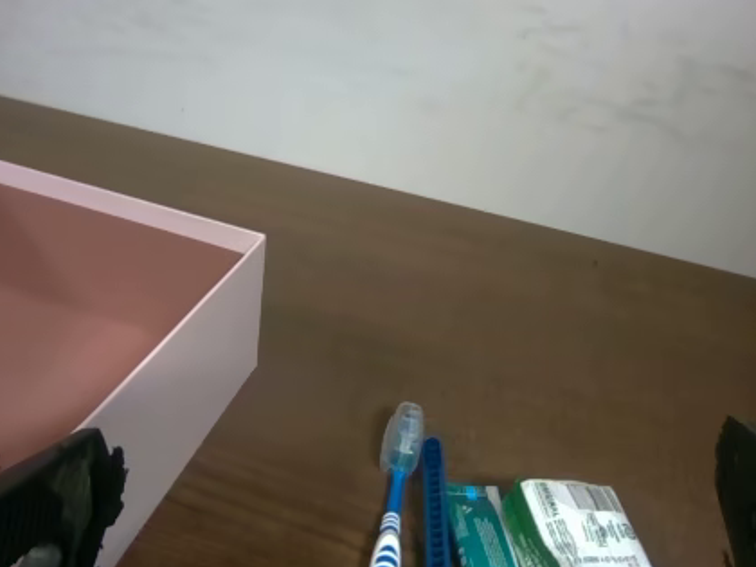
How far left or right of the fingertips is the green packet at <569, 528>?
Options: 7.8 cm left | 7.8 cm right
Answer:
7.8 cm right
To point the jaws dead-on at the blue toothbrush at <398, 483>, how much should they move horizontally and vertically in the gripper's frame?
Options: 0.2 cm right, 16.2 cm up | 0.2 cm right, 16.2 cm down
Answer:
0.2 cm right, 16.2 cm down
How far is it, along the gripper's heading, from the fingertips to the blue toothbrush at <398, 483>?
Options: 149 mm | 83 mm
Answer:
149 mm
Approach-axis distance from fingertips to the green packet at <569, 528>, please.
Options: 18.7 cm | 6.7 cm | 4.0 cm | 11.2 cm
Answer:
11.2 cm
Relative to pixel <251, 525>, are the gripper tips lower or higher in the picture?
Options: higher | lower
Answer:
higher
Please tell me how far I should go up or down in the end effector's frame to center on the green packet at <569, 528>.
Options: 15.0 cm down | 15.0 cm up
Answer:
15.0 cm down
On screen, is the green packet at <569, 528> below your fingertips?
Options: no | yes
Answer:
yes
